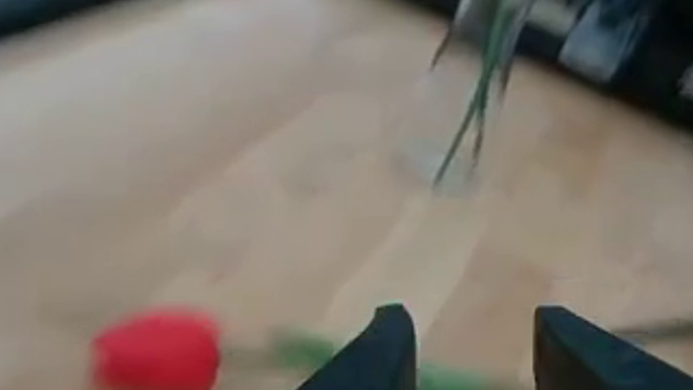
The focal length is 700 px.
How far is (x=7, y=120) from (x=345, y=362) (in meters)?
0.35

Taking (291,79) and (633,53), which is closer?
(291,79)

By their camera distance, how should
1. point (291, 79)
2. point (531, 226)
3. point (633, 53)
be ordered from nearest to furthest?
point (531, 226) < point (291, 79) < point (633, 53)

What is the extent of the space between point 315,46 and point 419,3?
16.4 cm

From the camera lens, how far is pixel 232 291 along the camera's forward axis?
326mm

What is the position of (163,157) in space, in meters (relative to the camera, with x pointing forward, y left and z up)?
(0.394, 0.099, 0.020)

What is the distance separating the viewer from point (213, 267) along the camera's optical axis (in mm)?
336

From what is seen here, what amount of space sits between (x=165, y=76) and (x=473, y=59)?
19.6 centimetres

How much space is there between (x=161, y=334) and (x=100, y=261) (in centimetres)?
7.7

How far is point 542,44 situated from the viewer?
63.7 centimetres

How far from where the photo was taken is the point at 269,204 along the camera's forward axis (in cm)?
38.4

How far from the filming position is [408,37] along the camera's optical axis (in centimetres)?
61.3

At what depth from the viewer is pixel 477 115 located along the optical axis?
0.42 m

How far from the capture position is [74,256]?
32.0cm

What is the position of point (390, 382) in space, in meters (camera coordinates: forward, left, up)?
(0.077, -0.005, -0.021)

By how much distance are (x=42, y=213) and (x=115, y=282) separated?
5.4 centimetres

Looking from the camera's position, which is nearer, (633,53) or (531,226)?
(531,226)

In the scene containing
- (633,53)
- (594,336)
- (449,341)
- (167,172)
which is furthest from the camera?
(633,53)

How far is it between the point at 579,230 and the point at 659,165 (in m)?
0.15

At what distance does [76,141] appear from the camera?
15.16 inches

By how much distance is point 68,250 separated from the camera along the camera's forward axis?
323 millimetres

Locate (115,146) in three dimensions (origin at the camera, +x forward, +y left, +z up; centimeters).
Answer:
(39.0, 12.3, 2.6)

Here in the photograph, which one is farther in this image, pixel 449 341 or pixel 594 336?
pixel 449 341
